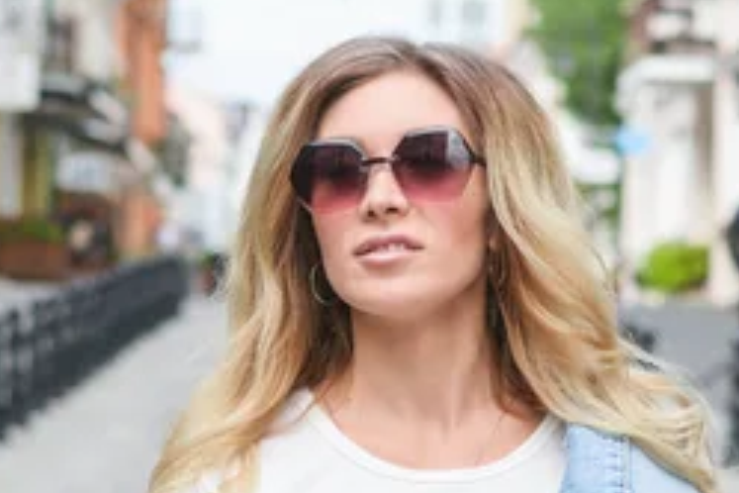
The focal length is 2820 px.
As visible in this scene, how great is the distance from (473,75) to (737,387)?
14.5 meters

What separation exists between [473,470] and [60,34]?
55313mm

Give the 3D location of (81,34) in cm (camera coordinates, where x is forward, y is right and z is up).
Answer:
(6520, -660, 487)

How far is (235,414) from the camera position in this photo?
2852mm

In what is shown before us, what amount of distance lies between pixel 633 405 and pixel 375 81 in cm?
43

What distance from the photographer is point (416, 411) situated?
2876 mm

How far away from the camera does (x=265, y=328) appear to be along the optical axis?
117 inches

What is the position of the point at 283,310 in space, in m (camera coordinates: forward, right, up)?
(3.00, -0.09, -0.07)

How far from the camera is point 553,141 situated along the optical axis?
2922mm

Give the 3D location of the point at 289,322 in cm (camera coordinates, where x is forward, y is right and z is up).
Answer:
(298, -8, -8)

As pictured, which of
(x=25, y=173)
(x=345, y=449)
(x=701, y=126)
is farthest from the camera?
(x=25, y=173)

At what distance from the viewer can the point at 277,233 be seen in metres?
3.03

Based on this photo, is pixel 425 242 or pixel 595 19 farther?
pixel 595 19

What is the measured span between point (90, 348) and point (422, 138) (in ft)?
73.1

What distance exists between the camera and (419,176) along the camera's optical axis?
111 inches

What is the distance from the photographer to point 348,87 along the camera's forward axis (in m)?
2.92

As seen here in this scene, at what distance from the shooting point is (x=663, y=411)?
287 centimetres

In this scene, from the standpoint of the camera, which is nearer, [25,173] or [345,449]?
[345,449]

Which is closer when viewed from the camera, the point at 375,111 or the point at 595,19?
the point at 375,111

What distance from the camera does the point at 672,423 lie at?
2830 millimetres

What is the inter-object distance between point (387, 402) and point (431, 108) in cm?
30

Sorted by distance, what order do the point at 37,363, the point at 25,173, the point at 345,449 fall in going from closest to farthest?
1. the point at 345,449
2. the point at 37,363
3. the point at 25,173

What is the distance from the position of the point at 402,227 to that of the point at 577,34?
64.8 metres
